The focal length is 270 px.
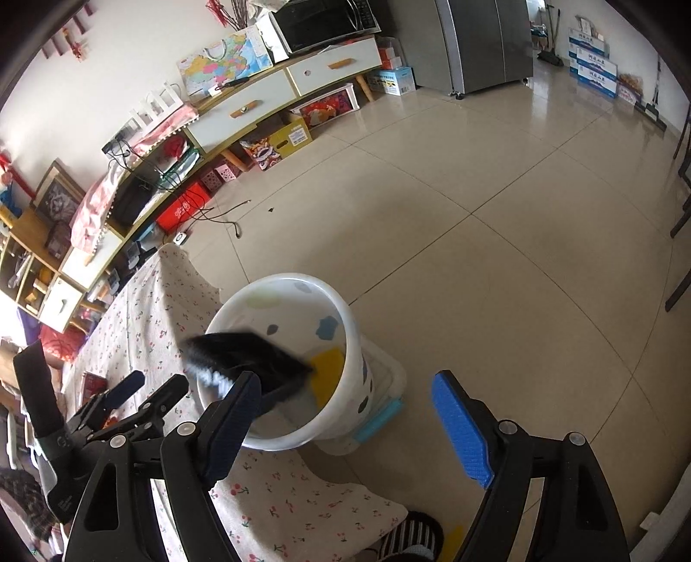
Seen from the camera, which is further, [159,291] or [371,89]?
[371,89]

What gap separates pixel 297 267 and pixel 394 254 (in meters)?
0.260

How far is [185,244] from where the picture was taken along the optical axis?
3.197 feet

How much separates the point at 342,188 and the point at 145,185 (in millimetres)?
949

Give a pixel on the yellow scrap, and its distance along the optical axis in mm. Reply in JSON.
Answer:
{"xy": [328, 372], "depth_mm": 358}

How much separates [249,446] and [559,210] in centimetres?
86.8

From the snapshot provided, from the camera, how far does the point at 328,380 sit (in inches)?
13.82

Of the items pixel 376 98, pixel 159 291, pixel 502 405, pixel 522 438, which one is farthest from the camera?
pixel 376 98

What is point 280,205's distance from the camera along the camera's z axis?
0.865m

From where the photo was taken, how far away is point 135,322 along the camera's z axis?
333mm

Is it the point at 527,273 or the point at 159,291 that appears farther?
the point at 527,273

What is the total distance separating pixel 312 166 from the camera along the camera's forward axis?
931 mm

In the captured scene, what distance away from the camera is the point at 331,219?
2.473 ft

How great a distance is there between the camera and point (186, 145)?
0.839 m

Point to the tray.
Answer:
[242, 352]

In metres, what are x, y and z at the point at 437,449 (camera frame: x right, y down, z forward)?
(0.167, 0.269, 0.421)

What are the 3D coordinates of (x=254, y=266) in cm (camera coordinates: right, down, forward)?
(-27.9, -11.3, 76.2)

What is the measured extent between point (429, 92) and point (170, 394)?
5.233ft

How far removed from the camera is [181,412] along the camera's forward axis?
24.1 cm
